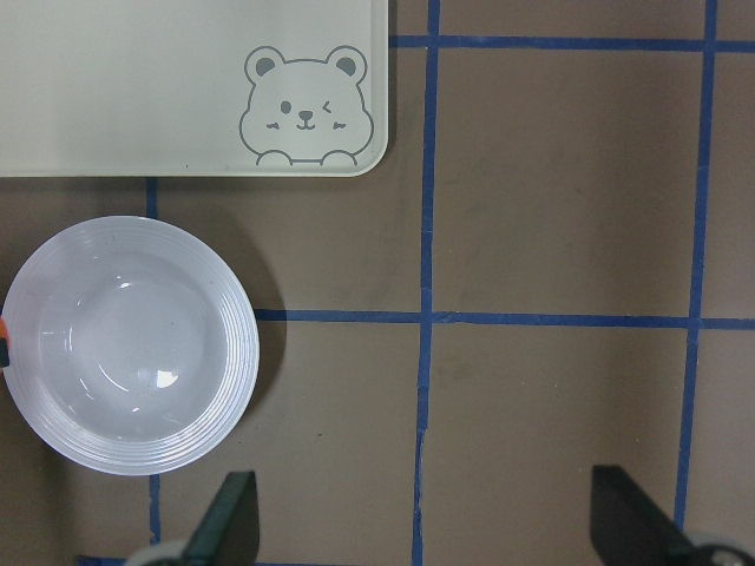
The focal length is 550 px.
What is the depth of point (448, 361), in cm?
49.6
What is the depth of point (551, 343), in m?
0.493
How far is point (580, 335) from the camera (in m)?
0.492
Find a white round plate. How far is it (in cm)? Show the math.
Location: (132, 372)
Edges: (130, 217), (130, 474)
Span in the image = 474 − 217 = 257 px
Physical span ≈ 22.3 cm
Distance = focal length × physical span ÷ span in the image = 550 × 22.3 ÷ 257 = 47.7 cm
